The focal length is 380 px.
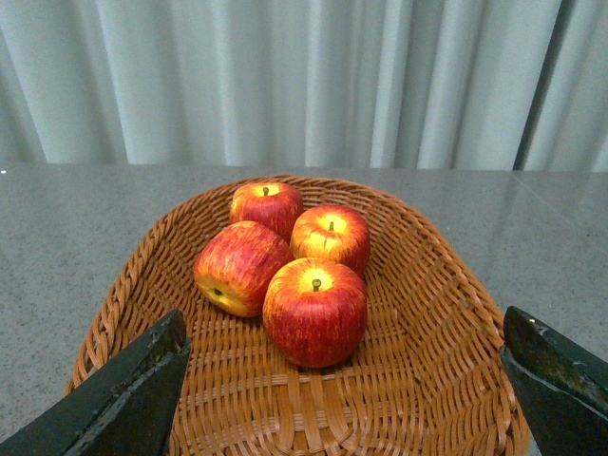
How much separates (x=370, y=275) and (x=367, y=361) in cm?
10.4

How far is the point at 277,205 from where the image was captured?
0.331 metres

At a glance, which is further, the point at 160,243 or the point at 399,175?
the point at 399,175

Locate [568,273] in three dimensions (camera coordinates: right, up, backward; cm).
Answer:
(26.5, -3.9, -37.5)

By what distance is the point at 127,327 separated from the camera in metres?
0.227

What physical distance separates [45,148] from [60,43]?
0.170m

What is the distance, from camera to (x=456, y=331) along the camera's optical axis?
0.239 meters

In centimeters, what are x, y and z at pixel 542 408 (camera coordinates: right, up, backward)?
(5.3, -3.9, -8.3)

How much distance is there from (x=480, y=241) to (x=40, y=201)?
0.565 metres

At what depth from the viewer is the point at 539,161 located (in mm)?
638

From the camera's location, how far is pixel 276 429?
0.712 ft

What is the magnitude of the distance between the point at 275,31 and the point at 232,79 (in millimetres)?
97

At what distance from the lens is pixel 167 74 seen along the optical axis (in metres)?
0.594

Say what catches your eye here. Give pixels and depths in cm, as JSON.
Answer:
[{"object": "basket", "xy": [446, 314], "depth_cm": 25.3}]

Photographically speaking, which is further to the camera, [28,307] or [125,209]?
[125,209]

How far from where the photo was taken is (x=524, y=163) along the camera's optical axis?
64.3 cm

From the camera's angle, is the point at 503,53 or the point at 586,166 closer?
the point at 503,53

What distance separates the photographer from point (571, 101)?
592 mm
